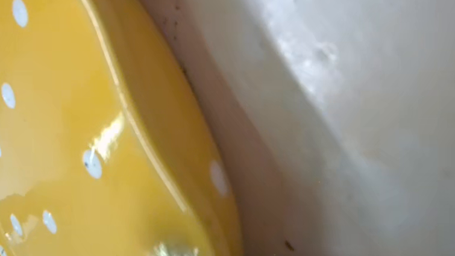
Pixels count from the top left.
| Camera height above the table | 63 mm |
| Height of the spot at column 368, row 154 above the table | 0 mm |
